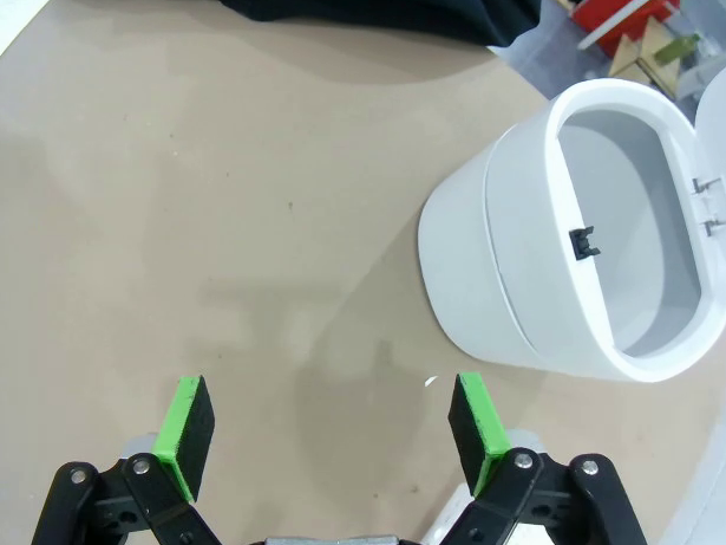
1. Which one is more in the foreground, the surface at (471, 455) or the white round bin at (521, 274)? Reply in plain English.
Closer: the surface at (471, 455)
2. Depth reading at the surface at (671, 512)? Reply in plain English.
I'd estimate 30.1 centimeters.
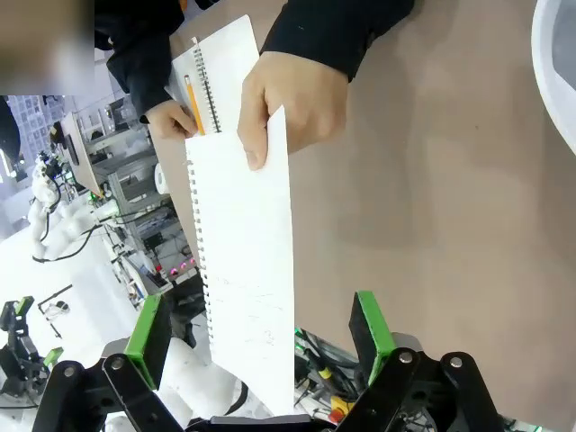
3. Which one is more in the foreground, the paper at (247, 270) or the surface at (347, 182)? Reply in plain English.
Closer: the paper at (247, 270)
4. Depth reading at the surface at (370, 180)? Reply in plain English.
I'd estimate 35.7 centimeters.
